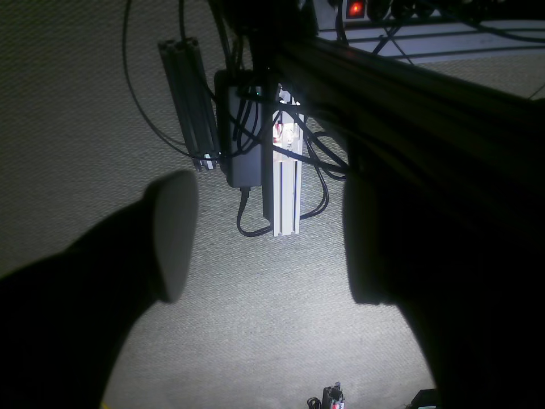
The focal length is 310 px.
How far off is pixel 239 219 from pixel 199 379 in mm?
661

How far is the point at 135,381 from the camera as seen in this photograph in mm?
1008

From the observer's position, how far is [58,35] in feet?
1.605

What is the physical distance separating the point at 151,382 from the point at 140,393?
0.255ft

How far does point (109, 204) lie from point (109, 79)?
256 mm

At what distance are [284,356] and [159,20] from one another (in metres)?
0.991

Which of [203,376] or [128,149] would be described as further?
[203,376]

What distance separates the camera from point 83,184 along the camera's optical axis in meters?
0.621

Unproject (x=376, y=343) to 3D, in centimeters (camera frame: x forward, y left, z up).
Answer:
(105.7, -36.1, -48.2)

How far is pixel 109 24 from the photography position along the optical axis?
0.487m

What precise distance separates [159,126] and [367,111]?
476 mm

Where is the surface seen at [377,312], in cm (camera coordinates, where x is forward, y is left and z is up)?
(97.3, -33.5, -34.5)

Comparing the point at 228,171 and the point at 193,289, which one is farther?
the point at 193,289

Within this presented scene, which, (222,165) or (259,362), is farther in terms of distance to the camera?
(259,362)

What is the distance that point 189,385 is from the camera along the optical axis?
1.051 meters

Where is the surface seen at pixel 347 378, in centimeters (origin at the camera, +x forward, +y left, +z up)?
(115.2, -28.6, -65.9)

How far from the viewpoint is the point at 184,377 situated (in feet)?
3.360

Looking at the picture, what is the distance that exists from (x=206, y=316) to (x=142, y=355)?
0.850 feet

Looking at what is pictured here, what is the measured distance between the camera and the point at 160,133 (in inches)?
23.02

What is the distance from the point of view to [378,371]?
115.2 centimetres

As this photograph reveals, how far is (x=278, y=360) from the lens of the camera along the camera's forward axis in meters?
1.039
